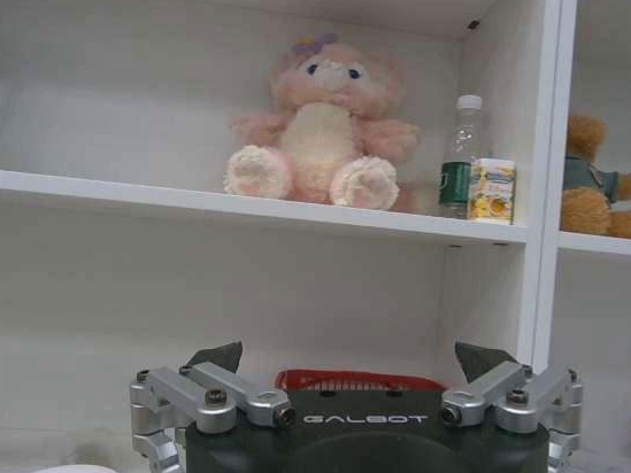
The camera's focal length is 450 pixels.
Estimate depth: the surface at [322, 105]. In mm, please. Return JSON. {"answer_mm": 601}
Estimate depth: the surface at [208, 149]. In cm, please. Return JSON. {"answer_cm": 69.8}
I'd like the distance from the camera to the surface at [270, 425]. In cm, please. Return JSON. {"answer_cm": 11.9}
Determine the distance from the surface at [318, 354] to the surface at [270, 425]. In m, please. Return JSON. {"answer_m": 0.598}
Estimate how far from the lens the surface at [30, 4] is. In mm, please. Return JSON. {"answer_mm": 681}
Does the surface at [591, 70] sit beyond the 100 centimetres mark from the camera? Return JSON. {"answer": false}
